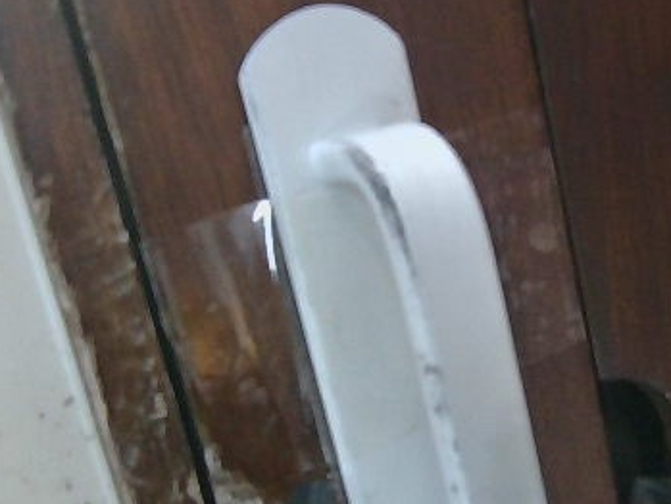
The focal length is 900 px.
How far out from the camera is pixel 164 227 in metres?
0.149

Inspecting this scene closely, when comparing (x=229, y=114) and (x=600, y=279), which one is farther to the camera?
(x=600, y=279)

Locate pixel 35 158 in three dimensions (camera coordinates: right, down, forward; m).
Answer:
(-0.046, -0.014, 0.144)

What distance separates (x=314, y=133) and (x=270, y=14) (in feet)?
0.071

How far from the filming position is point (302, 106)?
150mm

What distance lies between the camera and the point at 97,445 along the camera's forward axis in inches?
6.00

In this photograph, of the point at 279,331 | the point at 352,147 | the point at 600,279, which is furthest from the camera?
the point at 600,279

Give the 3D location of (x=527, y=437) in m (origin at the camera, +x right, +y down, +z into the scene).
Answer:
(0.029, 0.028, 0.133)

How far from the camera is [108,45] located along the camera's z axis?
0.479 feet

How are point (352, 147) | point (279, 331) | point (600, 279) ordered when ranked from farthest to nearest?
1. point (600, 279)
2. point (279, 331)
3. point (352, 147)

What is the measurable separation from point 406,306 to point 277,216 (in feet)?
0.107

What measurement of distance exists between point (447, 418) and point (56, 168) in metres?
0.071

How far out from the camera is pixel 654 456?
18.5 cm

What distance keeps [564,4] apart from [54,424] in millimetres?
119

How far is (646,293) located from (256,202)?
0.085 m

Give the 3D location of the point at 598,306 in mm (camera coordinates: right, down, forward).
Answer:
(53, 11, 179)

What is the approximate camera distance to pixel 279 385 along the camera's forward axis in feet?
0.511

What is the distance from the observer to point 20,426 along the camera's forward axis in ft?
0.488

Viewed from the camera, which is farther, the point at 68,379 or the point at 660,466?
the point at 660,466

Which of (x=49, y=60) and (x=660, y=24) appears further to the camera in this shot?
(x=660, y=24)

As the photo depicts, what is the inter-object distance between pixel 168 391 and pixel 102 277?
21 mm

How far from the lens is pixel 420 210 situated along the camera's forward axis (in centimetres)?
12.7

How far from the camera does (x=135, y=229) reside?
14.8cm
